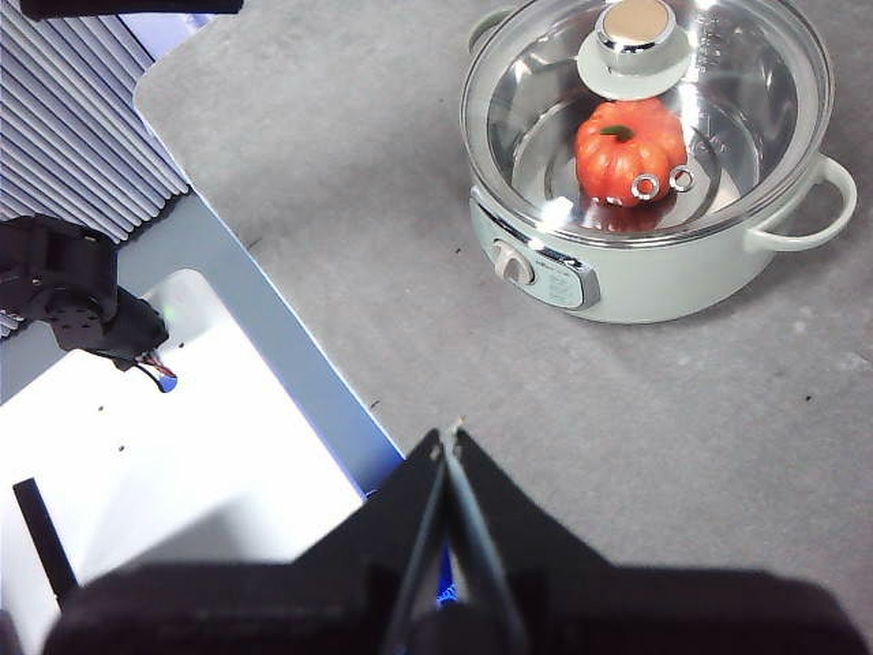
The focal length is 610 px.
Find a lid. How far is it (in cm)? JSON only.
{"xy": [546, 82], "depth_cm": 50.5}
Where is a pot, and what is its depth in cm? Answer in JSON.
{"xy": [643, 281], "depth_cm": 40.7}
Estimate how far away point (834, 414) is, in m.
0.435
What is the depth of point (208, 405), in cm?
55.1
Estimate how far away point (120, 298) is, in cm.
52.8
